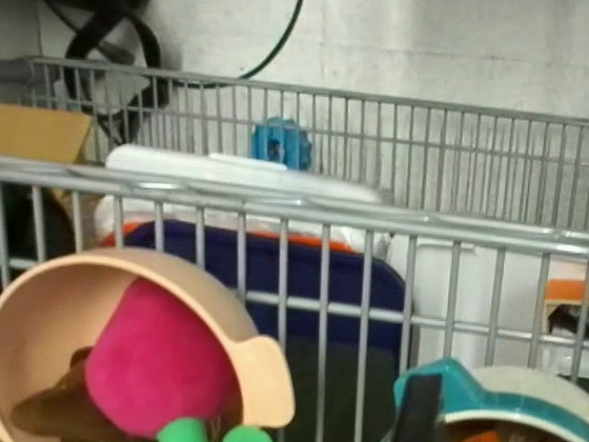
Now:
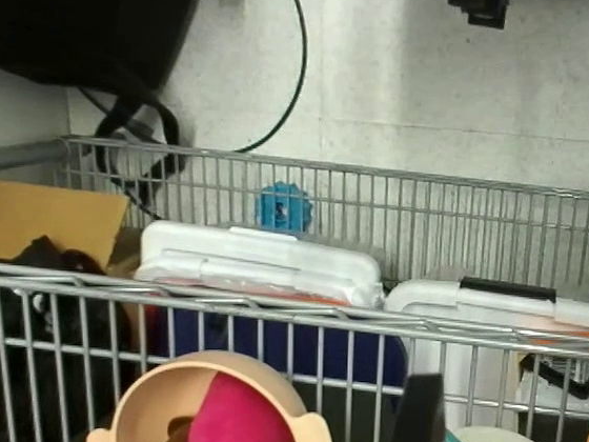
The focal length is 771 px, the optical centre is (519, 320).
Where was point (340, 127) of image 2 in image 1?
[344, 54]
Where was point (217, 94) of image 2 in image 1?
[206, 15]
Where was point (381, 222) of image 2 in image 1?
[389, 164]
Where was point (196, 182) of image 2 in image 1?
[178, 114]
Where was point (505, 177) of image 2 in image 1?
[533, 111]
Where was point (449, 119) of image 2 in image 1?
[469, 44]
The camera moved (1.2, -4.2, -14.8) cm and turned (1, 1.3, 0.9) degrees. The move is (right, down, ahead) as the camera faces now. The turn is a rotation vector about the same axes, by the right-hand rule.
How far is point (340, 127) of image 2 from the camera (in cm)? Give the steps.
In image 1: (344, 54)
Lens distortion: small
Corrected for the turn = (344, 54) rotated by (-1, -1.3, -0.9) degrees = (323, 70)
Parallax in y = 70 - 127 = -57 px
Pixels from centre = 70 - 320 = -250 px
Depth = (focal length * move down - pixels from centre * move ahead) / parallax = (771 * (-4.2) - (-250) * (-14.8)) / (-57) = (-3238.2 - 3700) / (-57) = -6938.2 / (-57) = 121.7 cm
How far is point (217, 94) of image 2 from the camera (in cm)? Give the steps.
In image 1: (206, 15)
Lens distortion: small
Corrected for the turn = (206, 15) rotated by (-1, -1.3, -0.9) degrees = (183, 33)
Parallax in y = 33 - 94 = -61 px
Pixels from centre = 33 - 320 = -287 px
Depth = (focal length * move down - pixels from centre * move ahead) / parallax = (771 * (-4.2) - (-287) * (-14.8)) / (-61) = (-3238.2 - 4247.6) / (-61) = -7485.8 / (-61) = 122.7 cm
